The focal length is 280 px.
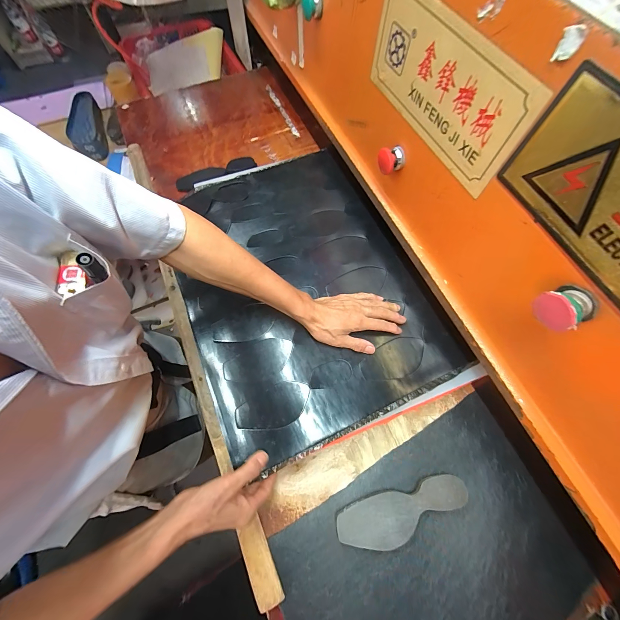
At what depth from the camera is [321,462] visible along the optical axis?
1.551 feet

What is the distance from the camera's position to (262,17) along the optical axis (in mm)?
719

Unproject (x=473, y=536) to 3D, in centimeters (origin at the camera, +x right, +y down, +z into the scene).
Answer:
(24.9, 34.6, 43.4)

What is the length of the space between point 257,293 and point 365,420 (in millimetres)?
263

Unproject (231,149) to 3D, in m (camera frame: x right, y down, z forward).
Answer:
(-0.211, -0.433, 0.763)

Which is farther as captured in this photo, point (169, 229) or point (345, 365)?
point (345, 365)

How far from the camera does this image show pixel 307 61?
0.62 metres

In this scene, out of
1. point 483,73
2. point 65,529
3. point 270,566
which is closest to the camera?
point 483,73

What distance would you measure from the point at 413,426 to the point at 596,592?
1.053 ft

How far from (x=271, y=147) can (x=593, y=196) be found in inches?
27.83

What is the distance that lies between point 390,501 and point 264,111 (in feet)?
3.22

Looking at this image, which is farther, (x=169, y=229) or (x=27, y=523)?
(x=169, y=229)

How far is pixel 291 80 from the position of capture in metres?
0.69

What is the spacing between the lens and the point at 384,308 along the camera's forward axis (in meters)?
0.50

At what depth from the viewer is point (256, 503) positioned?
15.39 inches

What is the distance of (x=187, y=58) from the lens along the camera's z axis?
1.03 metres

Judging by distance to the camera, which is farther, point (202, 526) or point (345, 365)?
point (345, 365)

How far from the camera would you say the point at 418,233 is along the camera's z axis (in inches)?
19.10

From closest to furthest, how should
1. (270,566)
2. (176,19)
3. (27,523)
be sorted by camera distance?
(27,523)
(270,566)
(176,19)

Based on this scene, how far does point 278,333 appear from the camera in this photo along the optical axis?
499 mm

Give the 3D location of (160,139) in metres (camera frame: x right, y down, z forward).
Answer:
(-0.409, -0.468, 0.778)

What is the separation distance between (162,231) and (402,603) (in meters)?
0.60

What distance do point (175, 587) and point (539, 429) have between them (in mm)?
1329
